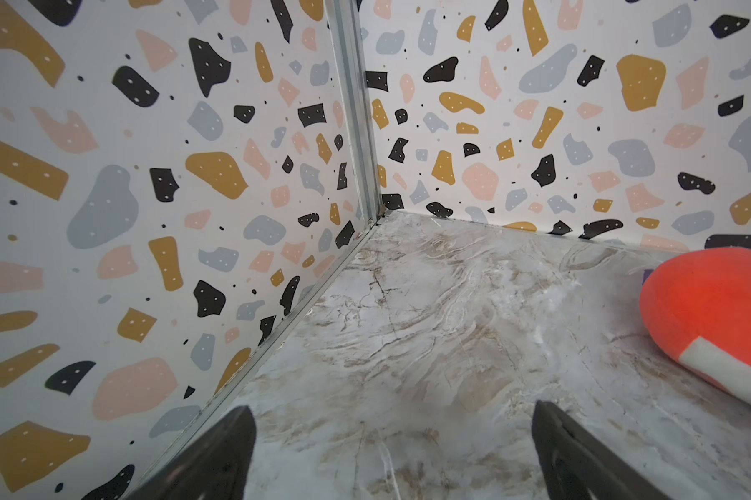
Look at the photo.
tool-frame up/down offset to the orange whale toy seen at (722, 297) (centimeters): down 2.4
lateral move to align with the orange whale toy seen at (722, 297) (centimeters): right 23.9
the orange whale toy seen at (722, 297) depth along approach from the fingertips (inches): 4.2
